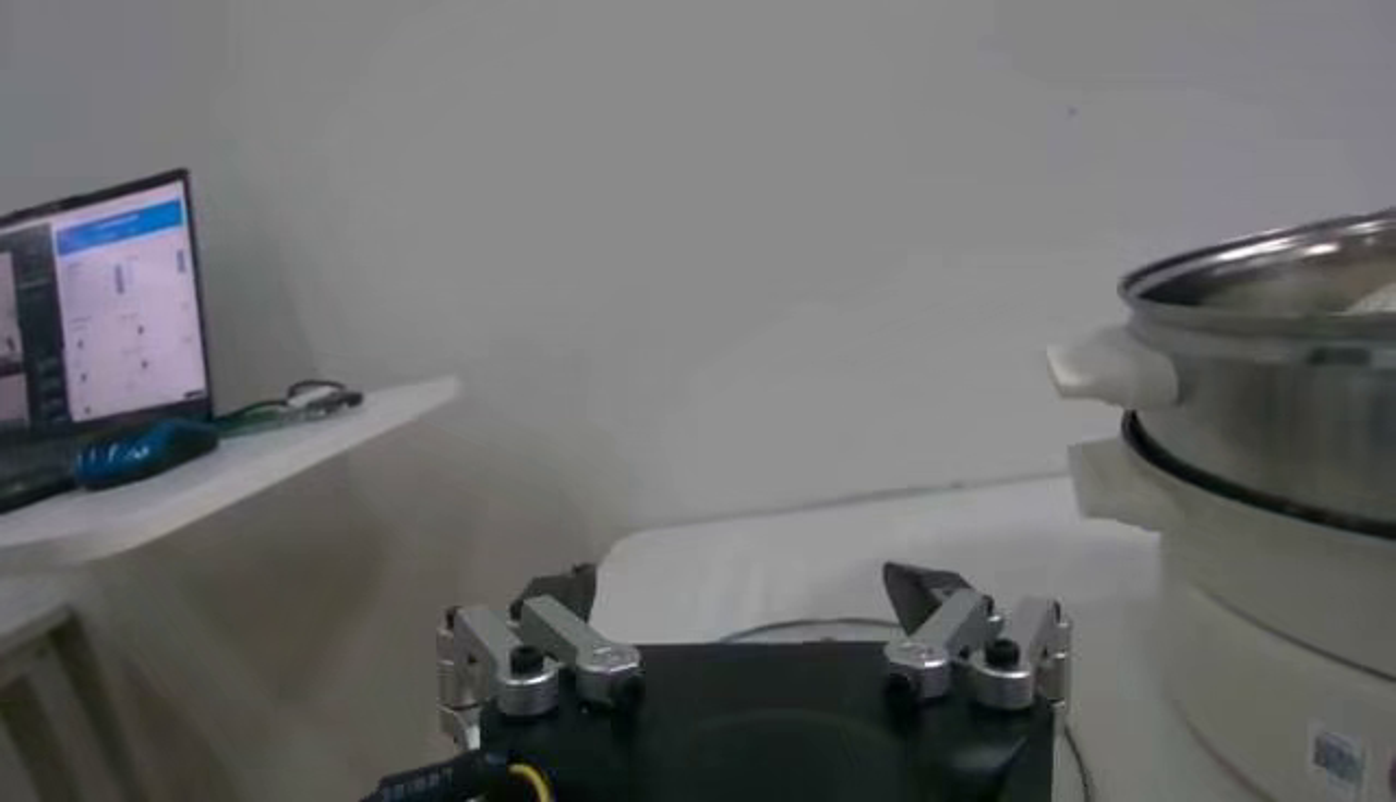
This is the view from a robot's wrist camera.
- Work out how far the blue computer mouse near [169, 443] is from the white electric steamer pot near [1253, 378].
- 601 mm
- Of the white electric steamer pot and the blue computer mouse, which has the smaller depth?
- the white electric steamer pot
